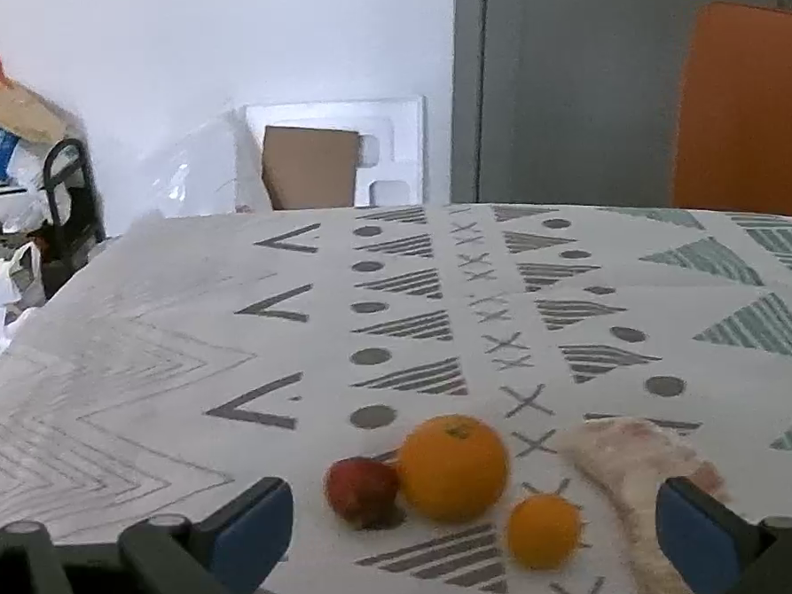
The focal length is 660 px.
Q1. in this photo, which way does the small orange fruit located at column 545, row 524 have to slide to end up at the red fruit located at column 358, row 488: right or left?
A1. Left

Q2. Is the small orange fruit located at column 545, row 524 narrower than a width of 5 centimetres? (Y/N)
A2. Y

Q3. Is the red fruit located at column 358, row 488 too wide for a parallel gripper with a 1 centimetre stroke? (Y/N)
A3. Y

